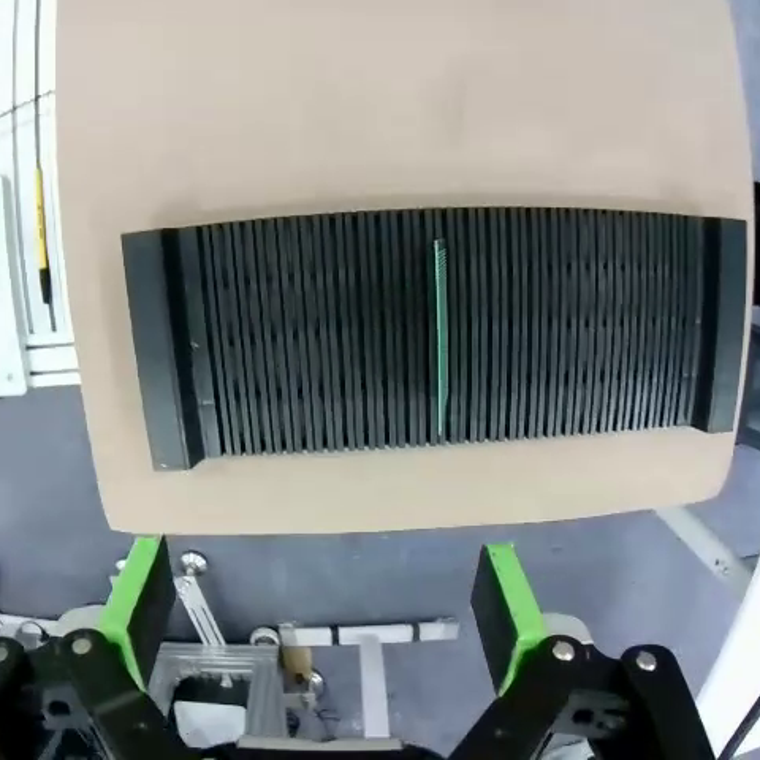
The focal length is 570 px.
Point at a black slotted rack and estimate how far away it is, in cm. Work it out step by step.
Position in the image: (284, 333)
Edge pixels: (431, 209), (448, 444)
Size in pixels = sqrt((448 - 431)**2 + (444 - 209)**2) = 236 px
Physical size ~ 17.7 cm
Distance from the camera = focal length * physical size / size in pixels = 570 * 17.7 / 236 = 42.8 cm
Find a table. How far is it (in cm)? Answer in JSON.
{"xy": [395, 95], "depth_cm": 37.9}
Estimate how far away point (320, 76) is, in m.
0.376
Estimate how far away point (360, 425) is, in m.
0.427
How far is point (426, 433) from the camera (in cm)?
43.1
